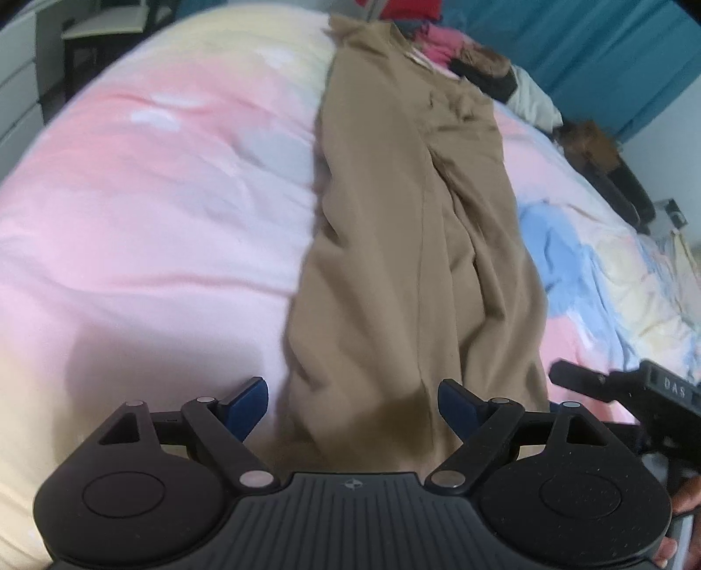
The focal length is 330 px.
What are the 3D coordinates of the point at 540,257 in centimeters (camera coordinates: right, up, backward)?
(25.9, 6.6, -39.5)

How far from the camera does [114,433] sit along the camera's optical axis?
2.74 inches

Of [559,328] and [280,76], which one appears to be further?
[559,328]

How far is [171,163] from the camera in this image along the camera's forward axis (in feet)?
0.67

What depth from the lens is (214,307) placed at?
0.576ft

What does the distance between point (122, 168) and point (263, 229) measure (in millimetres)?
127

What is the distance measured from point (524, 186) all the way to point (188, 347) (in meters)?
0.51

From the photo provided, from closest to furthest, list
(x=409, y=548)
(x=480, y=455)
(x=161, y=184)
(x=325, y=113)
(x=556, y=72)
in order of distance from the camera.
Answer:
(x=409, y=548) < (x=480, y=455) < (x=161, y=184) < (x=325, y=113) < (x=556, y=72)

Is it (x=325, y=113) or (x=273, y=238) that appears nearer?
(x=273, y=238)

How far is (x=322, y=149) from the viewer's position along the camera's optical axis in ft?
0.84

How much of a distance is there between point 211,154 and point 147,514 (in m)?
0.25

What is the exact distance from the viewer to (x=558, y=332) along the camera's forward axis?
34.5cm

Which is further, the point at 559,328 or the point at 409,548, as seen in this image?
the point at 559,328

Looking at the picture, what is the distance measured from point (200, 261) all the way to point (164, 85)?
21.5 cm

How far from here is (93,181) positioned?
170 millimetres

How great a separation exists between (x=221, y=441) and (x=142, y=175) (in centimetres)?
21.2

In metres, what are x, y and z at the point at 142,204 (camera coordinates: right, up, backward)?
(-0.143, 0.068, -0.180)

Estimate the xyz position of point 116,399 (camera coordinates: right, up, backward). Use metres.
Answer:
(-0.125, -0.050, -0.134)

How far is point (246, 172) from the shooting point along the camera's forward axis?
22.2 centimetres

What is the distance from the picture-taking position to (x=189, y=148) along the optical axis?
0.22m

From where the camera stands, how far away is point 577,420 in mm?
76

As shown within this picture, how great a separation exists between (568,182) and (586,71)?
1332 millimetres

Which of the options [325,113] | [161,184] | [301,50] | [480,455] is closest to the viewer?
[480,455]
